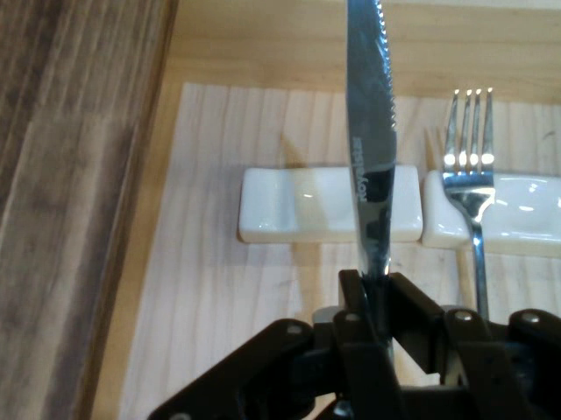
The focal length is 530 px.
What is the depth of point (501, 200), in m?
0.298
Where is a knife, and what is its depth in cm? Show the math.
Location: (371, 117)
Endpoints: (351, 165), (394, 163)
Size in the image = √((394 − 351)² + (165 − 163)²) = 43 px
Physical size ≈ 1.3 cm
Distance = focal length × physical size / size in the image = 530 × 1.3 / 43 = 16.0 cm
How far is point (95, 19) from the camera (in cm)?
25.0
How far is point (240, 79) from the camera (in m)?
0.348
